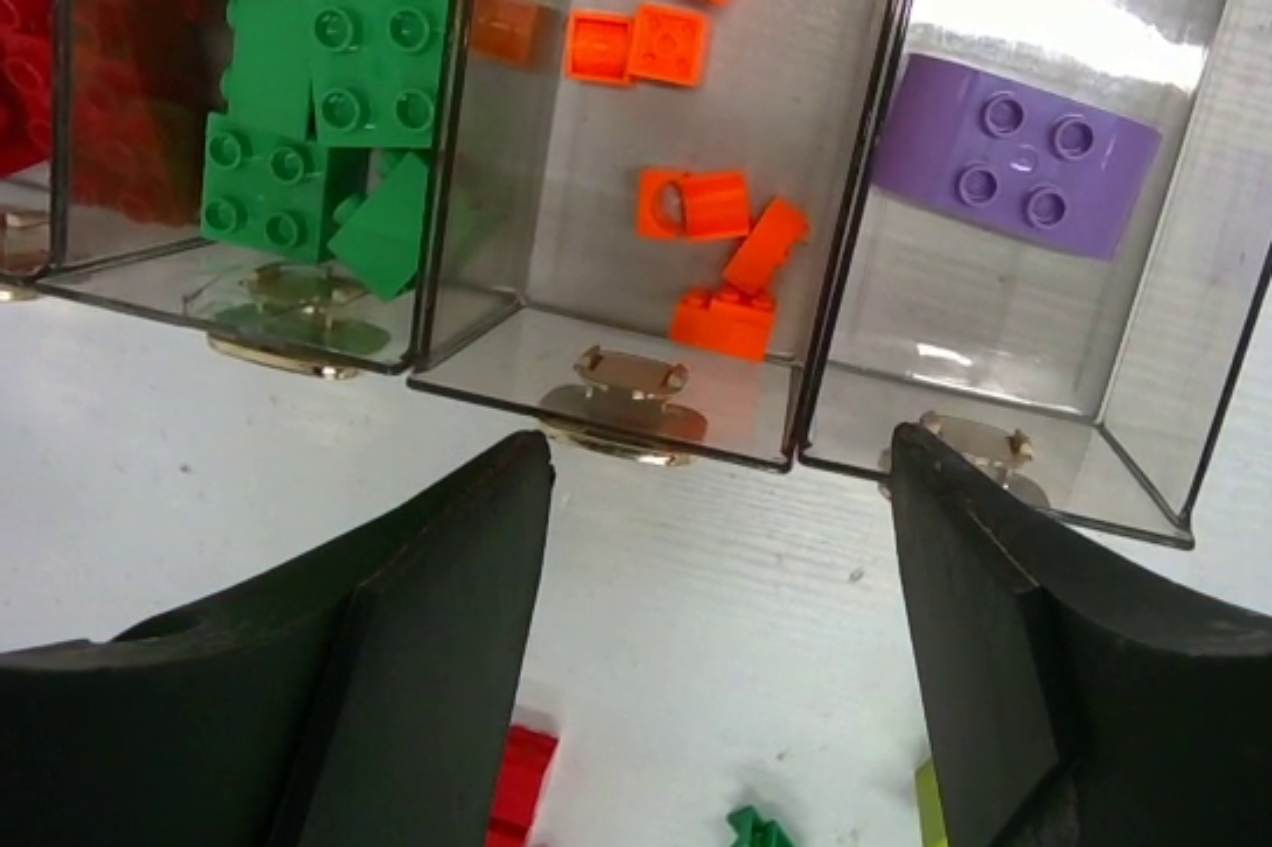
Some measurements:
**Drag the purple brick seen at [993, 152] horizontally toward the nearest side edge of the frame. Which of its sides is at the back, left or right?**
Left.

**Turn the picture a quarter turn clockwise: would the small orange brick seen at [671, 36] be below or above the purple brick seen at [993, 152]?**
Above.

